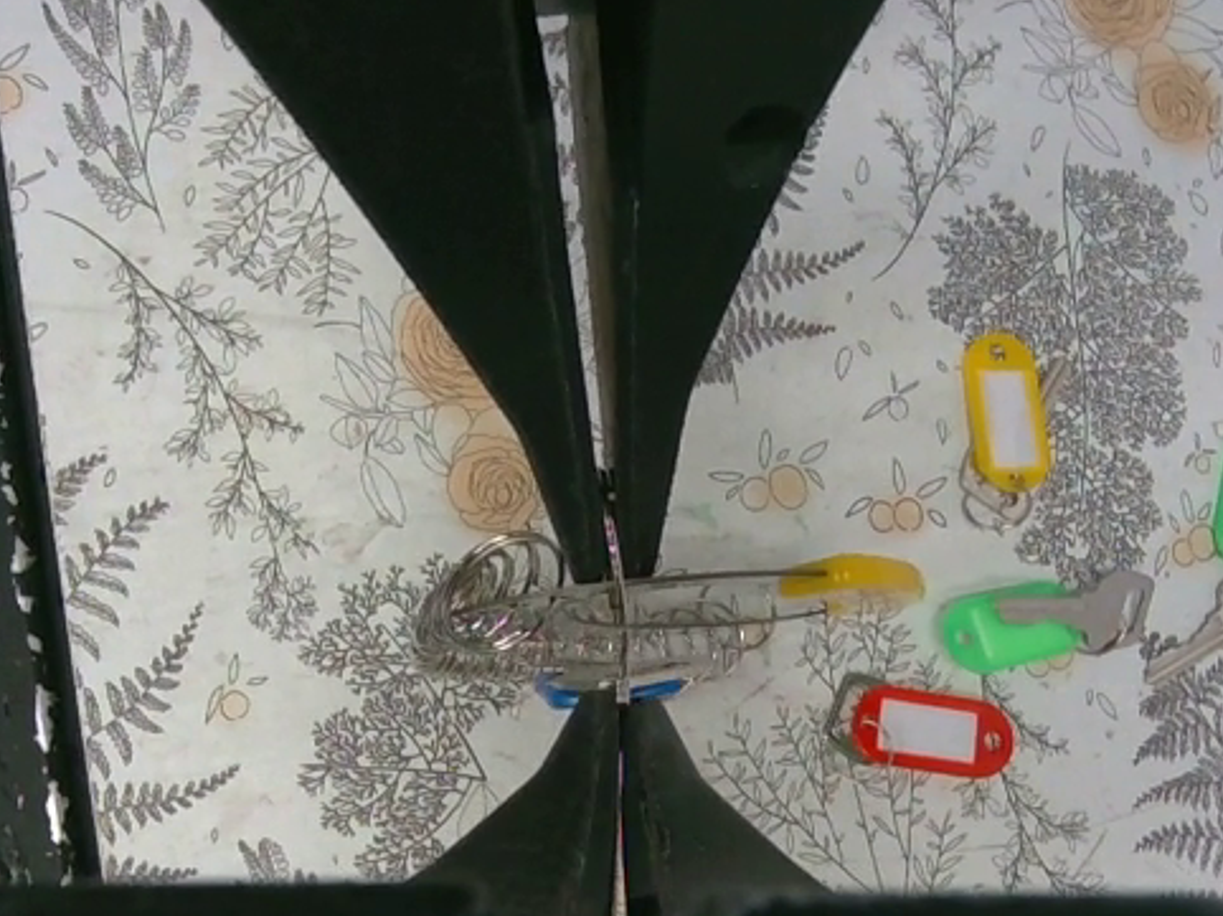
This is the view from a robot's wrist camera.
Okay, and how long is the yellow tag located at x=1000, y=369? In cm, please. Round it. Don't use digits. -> five centimetres
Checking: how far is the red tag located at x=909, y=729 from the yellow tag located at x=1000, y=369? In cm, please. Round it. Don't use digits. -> eleven centimetres
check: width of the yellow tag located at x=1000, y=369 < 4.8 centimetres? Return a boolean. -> true
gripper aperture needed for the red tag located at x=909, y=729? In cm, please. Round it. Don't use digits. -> two centimetres
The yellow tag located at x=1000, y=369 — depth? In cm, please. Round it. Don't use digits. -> twenty-nine centimetres
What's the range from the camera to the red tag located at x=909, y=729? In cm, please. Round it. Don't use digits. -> twenty-eight centimetres
